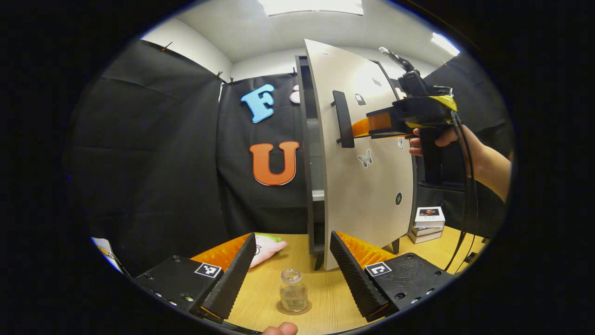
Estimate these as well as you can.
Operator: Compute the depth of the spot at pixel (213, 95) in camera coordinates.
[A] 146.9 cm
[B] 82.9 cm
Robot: [B]
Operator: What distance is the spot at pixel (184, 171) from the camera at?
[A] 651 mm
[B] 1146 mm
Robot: [A]
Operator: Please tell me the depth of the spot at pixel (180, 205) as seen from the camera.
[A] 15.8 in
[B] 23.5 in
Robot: [B]
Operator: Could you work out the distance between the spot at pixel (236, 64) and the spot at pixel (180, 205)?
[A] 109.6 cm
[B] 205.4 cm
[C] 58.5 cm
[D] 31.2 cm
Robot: [B]
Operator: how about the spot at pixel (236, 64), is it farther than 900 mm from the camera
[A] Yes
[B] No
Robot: [A]
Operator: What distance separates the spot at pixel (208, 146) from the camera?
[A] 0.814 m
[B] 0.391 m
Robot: [A]
